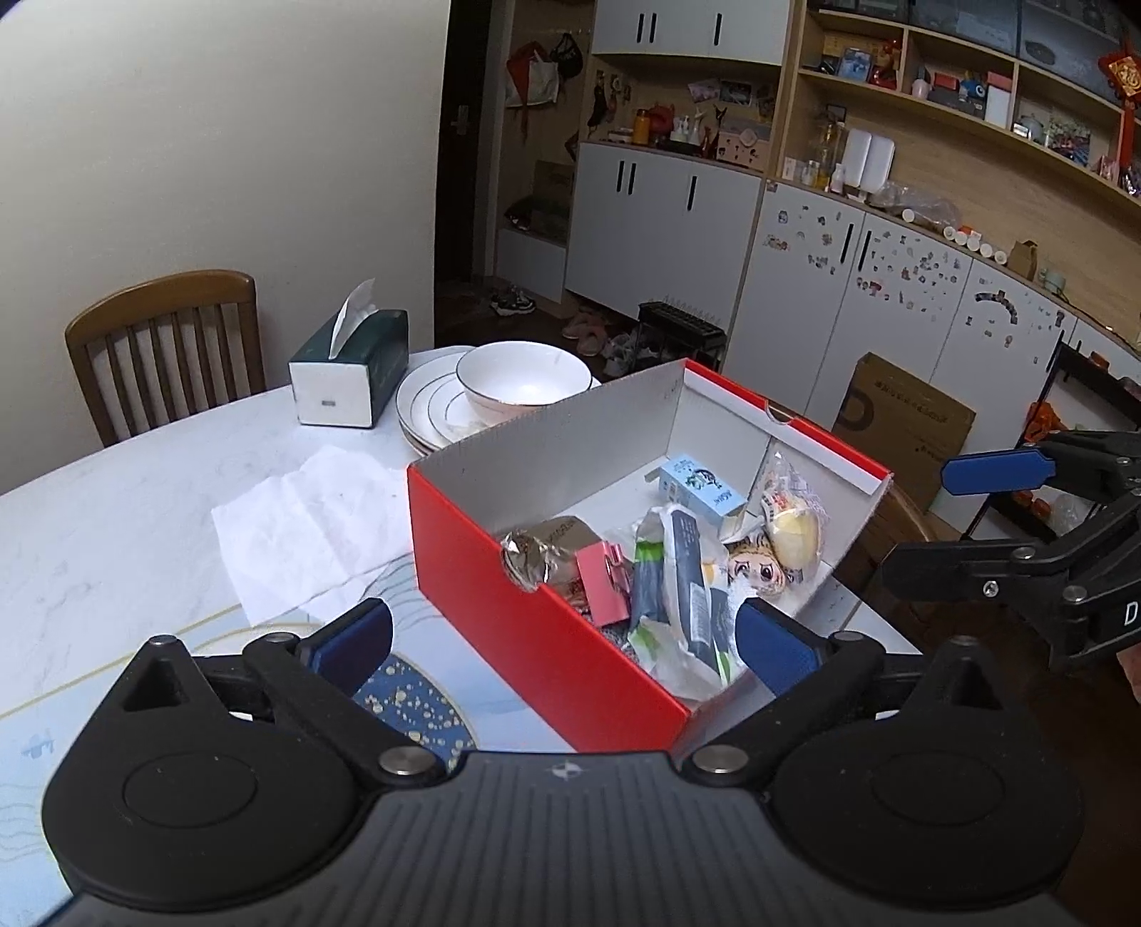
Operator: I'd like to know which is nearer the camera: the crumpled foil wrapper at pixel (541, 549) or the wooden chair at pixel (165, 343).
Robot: Closer: the crumpled foil wrapper
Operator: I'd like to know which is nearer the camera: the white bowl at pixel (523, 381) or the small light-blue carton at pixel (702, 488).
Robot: Closer: the small light-blue carton
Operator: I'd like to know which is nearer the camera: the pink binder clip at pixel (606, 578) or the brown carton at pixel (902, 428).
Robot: Closer: the pink binder clip
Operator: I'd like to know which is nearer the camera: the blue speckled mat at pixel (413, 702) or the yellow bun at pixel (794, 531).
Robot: Closer: the blue speckled mat
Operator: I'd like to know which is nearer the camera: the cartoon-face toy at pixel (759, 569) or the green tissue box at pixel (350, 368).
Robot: Closer: the cartoon-face toy
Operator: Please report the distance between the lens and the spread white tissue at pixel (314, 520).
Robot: I'd say 39.4 centimeters.
